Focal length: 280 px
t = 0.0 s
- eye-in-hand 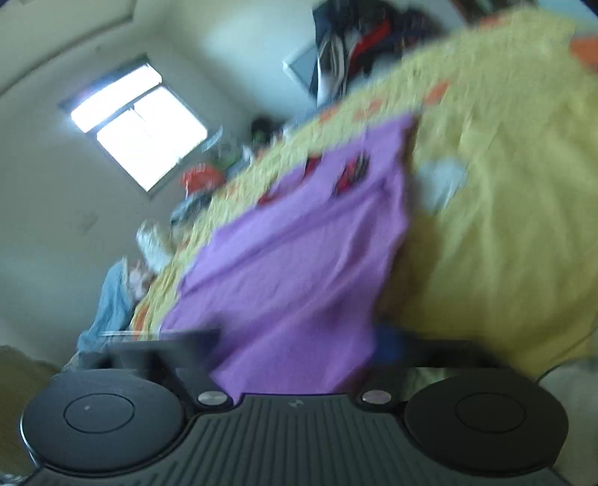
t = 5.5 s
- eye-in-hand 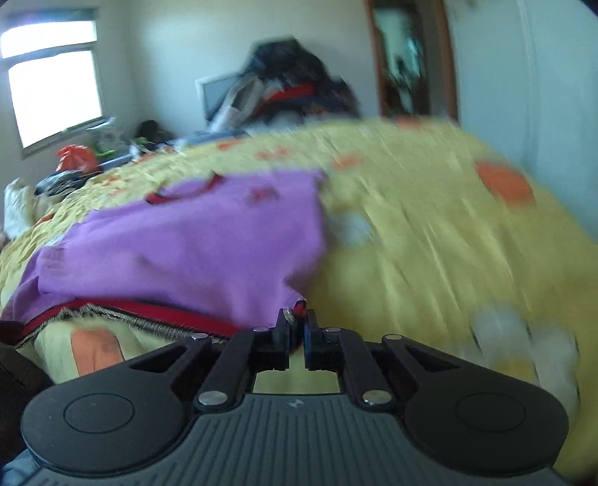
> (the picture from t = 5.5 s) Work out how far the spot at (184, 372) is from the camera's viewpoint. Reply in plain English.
Somewhere near 65 millimetres.
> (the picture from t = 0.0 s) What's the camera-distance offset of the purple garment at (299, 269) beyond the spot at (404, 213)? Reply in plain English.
It's 63 millimetres farther away.
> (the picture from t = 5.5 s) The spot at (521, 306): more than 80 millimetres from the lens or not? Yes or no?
Yes
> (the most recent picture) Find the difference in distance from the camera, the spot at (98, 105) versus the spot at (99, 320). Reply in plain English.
The spot at (98, 105) is farther by 1854 millimetres.
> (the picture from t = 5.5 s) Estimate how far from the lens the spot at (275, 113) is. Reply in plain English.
It's roughly 2045 millimetres from the lens.
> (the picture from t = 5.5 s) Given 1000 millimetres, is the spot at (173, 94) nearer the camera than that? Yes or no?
No
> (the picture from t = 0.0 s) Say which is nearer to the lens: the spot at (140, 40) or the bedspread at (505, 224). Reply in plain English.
The bedspread at (505, 224) is closer to the camera.
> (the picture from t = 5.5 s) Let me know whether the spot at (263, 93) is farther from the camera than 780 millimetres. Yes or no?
Yes
